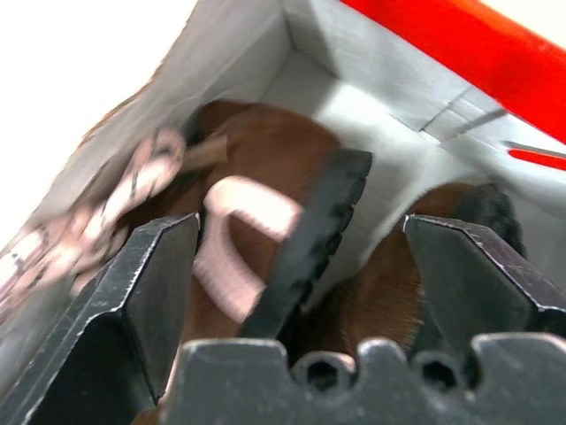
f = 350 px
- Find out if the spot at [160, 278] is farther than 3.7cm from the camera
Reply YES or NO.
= YES
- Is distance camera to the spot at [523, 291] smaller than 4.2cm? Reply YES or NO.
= NO
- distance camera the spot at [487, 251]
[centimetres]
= 7.1
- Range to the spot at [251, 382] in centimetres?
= 5.0
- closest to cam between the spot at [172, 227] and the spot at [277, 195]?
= spot at [172, 227]
